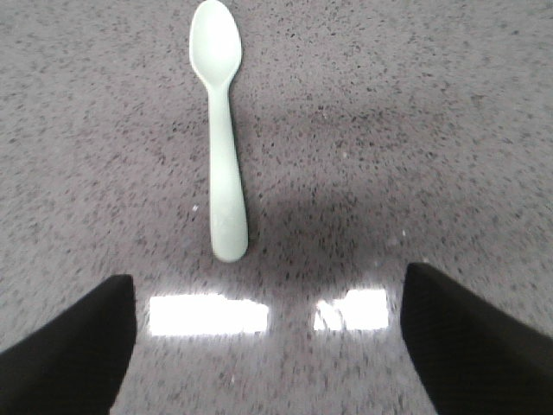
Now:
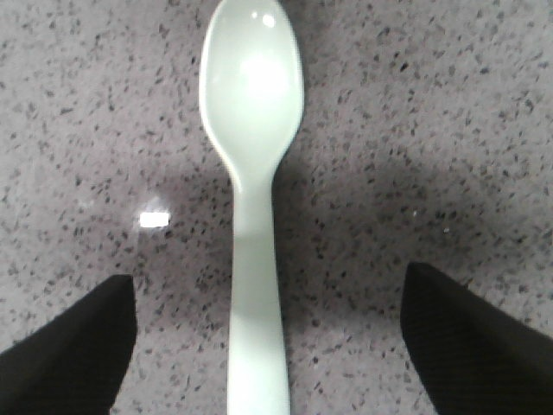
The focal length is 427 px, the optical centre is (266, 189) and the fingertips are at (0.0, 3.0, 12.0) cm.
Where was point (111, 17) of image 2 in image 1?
[145, 23]
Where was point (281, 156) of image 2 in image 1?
[232, 75]
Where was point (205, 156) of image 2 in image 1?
[193, 86]
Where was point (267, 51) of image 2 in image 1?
[222, 26]
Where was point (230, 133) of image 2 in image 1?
[205, 67]
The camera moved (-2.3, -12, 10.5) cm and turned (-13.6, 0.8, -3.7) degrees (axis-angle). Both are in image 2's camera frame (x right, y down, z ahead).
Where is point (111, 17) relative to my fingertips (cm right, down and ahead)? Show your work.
In image 1: (145, 23)
Lens distortion: small
Corrected for the turn = (145, 23) rotated by (13.6, -0.8, 3.7) degrees = (137, -119)
Parallax in y = -119 - 17 = -136 px
Pixels from centre = -119 - 189 = -308 px
Depth = (focal length × move down - pixels from centre × move ahead) / parallax = (427 × (-12) - (-308) × 10.5) / (-136) = (-5124 - (-3234)) / (-136) = -1890 / (-136) = 13.9 cm
Right of the camera = (x - centre x) × depth / focal length = (111 - 266) × 13.9 / 427 = -5.0 cm
Down from the camera = (y - centre y) × depth / focal length = (17 - 189) × 13.9 / 427 = -5.6 cm
From the fingertips = (right, down, depth) - fingertips = (-5.0, -5.6, 13.9) - (0.0, 3.0, 12.0) = (-5.0, -8.6, 1.9) cm
Would the fingertips close on that exact spot? no
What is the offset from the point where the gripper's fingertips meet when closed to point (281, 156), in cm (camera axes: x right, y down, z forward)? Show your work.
In image 1: (232, 75)
Lens distortion: small
Corrected for the turn = (232, 75) rotated by (13.6, -0.8, 3.7) degrees = (234, -46)
Parallax in y = -46 - 156 = -202 px
Pixels from centre = -46 - 189 = -235 px
Depth = (focal length × move down - pixels from centre × move ahead) / parallax = (427 × (-12) - (-235) × 10.5) / (-202) = (-5124 - (-2467.5)) / (-202) = -2656.5 / (-202) = 13.2 cm
Right of the camera = (x - centre x) × depth / focal length = (281 - 266) × 13.2 / 427 = 0.5 cm
Down from the camera = (y - centre y) × depth / focal length = (156 - 189) × 13.2 / 427 = -1.0 cm
From the fingertips = (right, down, depth) - fingertips = (0.5, -1.0, 13.2) - (0.0, 3.0, 12.0) = (0.5, -4.0, 1.2) cm
Would the fingertips close on that exact spot? no
